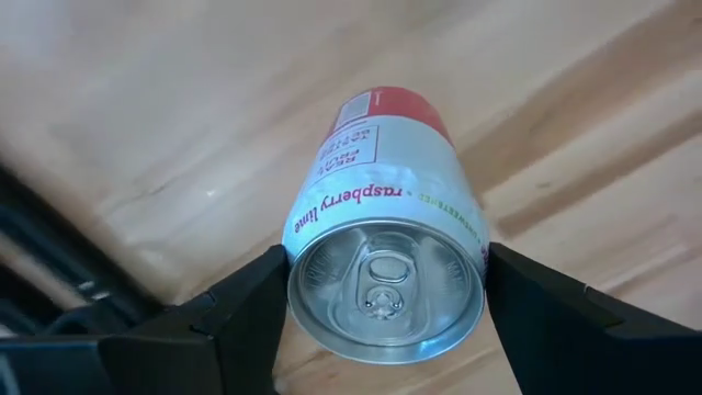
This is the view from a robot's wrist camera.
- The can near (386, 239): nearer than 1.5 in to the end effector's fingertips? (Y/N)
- Y.
